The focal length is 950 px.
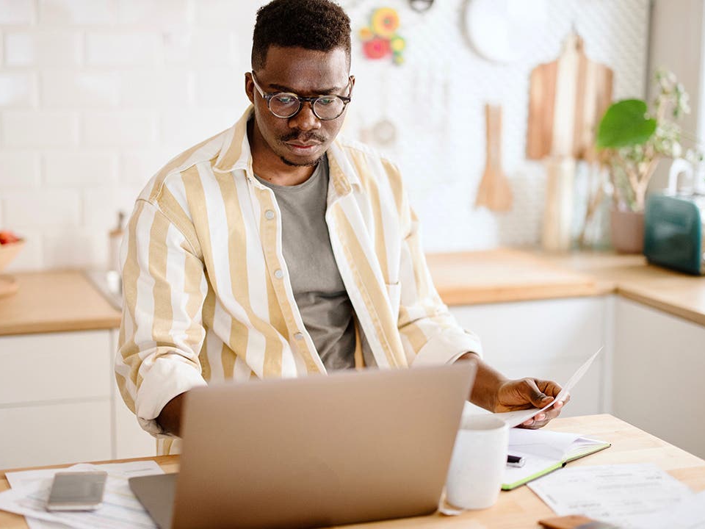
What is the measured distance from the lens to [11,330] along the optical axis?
221 cm

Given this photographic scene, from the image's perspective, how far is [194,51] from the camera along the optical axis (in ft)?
9.28

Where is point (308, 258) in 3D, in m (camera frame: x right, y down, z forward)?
(-0.08, -0.01, 1.79)

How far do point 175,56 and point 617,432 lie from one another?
1.81 m

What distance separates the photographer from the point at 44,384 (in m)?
2.27

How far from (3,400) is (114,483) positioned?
3.47ft

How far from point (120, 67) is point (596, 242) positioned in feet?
5.54

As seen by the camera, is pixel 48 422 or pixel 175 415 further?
pixel 48 422

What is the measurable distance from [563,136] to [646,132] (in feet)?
1.19

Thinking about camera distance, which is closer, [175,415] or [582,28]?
[175,415]

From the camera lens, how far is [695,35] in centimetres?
310

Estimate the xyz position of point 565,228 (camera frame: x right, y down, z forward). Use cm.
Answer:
(70, -12, 317)

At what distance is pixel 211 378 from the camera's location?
1778mm

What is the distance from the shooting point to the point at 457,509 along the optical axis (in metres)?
1.26

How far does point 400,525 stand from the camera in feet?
3.96

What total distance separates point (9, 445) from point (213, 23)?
4.44 feet

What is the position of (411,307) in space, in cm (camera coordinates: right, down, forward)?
(12, 8, 188)

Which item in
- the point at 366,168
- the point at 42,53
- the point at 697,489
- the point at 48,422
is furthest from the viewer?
the point at 42,53

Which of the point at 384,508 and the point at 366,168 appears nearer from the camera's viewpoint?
the point at 384,508

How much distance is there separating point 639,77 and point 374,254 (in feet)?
6.10

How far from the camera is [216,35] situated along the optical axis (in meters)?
2.84

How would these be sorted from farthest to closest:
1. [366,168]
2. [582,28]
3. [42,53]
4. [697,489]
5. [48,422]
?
1. [582,28]
2. [42,53]
3. [48,422]
4. [366,168]
5. [697,489]

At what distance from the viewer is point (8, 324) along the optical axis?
2.20 metres
